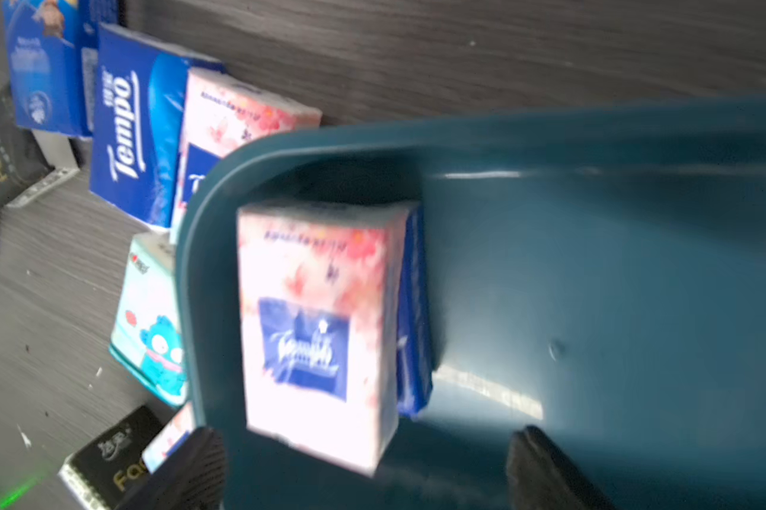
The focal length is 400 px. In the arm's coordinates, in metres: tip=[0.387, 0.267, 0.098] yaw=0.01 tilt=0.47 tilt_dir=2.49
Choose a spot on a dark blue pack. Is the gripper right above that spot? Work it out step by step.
Dark blue pack: pixel (413, 320)
Spot straight below the gripper: (451, 311)
Offset right in the picture: about -0.009 m
Offset up in the picture: about 0.005 m, after correcting for the viewing angle (in raw pixels, the point is below the landing spot)
Picture right, in the arm's axes = (cos(yaw), sin(yaw)) = (cos(0.01), sin(0.01)) = (1.000, 0.010)
Picture up, in the arm's axes = (-sin(yaw), cos(yaw)) = (-0.010, 1.000)
Move = offset right * picture right + offset up * picture up = -0.009 * (1.000, 0.010) + 0.005 * (-0.010, 1.000) = (-0.009, 0.005) m
Goal = tip + move = (0.387, 0.267) + (-0.009, 0.005) = (0.378, 0.272) m
Length of the move = sqrt((-0.009)^2 + 0.005^2) = 0.010 m
Lined up (within 0.02 m)? 0.010 < 0.02, so yes
